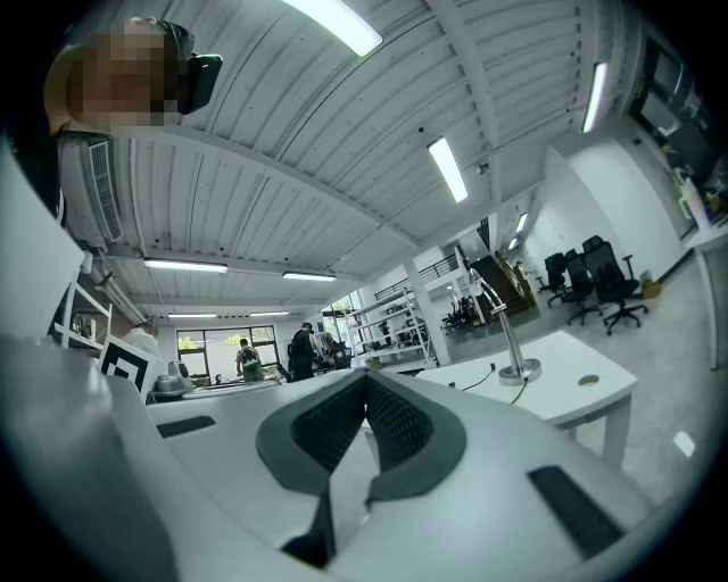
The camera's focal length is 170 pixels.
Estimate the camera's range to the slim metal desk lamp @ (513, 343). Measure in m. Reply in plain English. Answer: From the viewpoint of this photo, the slim metal desk lamp @ (513, 343) is 0.447 m away.
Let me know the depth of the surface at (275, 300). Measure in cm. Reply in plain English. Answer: The range from the camera to the surface at (275, 300) is 470.6 cm.
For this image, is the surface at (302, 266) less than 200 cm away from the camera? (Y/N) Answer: N
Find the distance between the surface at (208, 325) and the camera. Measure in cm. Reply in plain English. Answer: The distance from the camera to the surface at (208, 325) is 393.4 cm.
